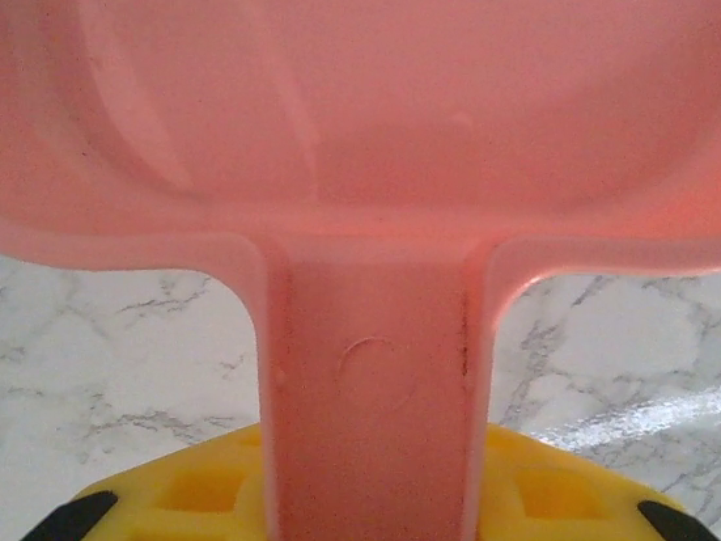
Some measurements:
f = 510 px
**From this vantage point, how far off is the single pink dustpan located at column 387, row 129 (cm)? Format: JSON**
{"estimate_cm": 8.6}

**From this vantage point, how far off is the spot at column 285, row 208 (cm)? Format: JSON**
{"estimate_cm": 8.8}

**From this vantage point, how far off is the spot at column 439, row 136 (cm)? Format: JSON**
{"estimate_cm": 8.6}

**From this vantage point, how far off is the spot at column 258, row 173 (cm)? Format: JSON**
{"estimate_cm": 8.9}

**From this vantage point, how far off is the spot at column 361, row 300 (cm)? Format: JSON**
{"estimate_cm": 5.5}

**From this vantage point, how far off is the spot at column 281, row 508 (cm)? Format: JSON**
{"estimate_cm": 5.7}

